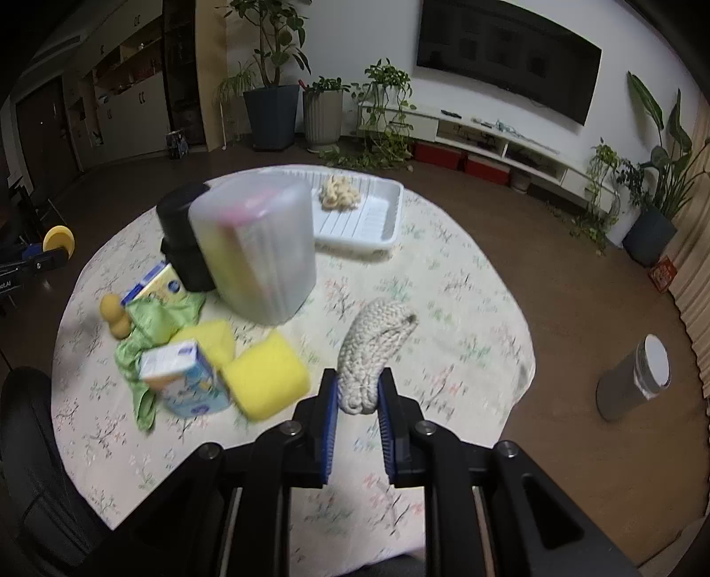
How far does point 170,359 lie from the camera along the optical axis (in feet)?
0.522

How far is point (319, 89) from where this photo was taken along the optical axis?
135.2 centimetres

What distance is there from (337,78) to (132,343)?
2024 millimetres

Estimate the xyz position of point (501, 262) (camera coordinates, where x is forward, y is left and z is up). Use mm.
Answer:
(1099, -662, 205)

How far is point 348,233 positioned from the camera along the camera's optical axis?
0.376 m

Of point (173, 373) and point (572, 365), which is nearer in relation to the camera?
point (173, 373)

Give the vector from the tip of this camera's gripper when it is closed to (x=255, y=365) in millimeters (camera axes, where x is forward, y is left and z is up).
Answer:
(83, 84, -12)

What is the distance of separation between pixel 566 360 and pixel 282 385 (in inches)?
41.50

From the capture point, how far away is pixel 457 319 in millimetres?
288

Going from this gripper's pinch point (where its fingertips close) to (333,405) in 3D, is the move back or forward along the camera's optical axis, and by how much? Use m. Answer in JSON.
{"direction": "back", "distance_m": 0.036}

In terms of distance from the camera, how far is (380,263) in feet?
1.112

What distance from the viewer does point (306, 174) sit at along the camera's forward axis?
1.472 ft

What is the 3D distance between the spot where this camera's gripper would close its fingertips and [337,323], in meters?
0.151

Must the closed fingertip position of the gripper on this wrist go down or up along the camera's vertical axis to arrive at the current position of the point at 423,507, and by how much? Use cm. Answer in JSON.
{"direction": "down", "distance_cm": 12.1}

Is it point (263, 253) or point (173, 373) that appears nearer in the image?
point (173, 373)

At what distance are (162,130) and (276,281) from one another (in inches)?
118.86

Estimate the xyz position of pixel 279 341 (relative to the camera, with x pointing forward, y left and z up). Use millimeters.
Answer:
(232, 67, -29)

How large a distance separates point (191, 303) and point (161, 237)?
0.221 metres

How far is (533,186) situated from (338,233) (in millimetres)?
2139

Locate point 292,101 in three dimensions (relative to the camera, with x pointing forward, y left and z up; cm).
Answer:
(155.2, 47.2, 153.4)

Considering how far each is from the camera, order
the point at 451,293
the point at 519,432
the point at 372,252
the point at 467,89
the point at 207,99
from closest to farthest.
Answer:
the point at 451,293
the point at 372,252
the point at 519,432
the point at 467,89
the point at 207,99

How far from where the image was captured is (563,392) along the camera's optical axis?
0.713m

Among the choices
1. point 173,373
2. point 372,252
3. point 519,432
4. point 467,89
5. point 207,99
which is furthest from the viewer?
point 207,99

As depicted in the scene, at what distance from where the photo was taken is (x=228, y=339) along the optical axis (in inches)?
9.02

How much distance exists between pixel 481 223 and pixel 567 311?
636 millimetres

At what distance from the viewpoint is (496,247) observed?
3.828ft

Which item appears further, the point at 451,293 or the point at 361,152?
the point at 361,152
